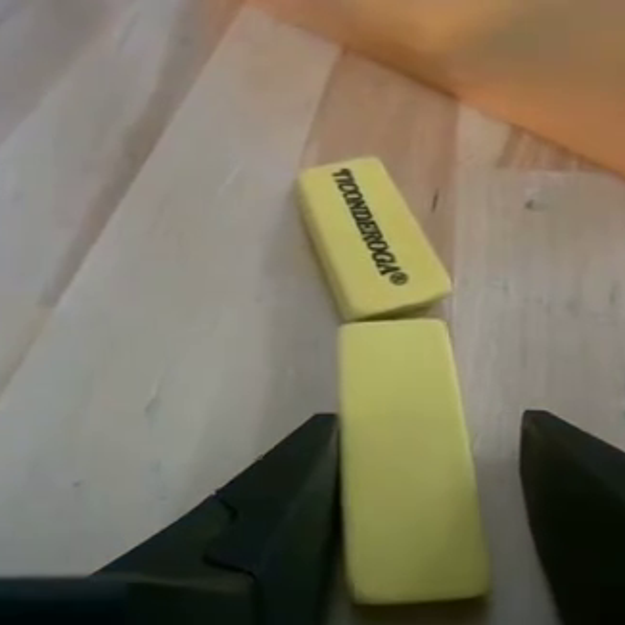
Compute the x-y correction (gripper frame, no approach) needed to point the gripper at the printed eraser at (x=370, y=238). 1.3cm to the left; 2.9cm up.
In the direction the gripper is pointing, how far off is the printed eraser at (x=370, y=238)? 3.8cm.
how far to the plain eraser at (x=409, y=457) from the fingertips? 1.1cm.
